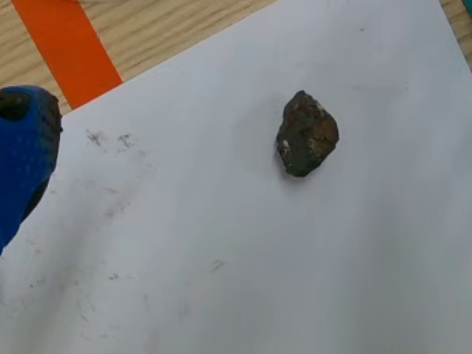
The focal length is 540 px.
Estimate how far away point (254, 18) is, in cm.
19.4
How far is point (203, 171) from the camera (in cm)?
19.5
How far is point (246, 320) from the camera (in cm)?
20.0
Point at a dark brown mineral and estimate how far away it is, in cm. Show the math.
Location: (307, 137)
Endpoints: (279, 157), (326, 111)
Size in the image = sqrt((326 - 279)**2 + (157 - 111)**2) = 66 px
Actual size ~ 2.3 cm
Depth = focal length * actual size / size in the image = 540 * 2.3 / 66 = 18.8 cm
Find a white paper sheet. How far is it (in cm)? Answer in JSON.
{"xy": [183, 289], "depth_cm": 19.6}
